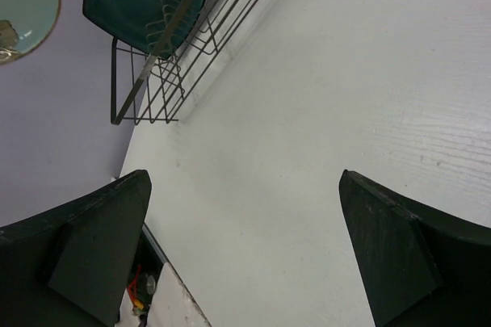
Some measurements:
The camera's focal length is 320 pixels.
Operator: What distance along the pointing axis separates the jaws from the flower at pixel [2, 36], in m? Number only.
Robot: 0.227
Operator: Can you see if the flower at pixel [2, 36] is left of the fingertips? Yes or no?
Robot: yes
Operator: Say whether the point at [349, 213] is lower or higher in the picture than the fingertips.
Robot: lower
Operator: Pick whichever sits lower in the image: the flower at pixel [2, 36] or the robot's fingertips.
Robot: the robot's fingertips
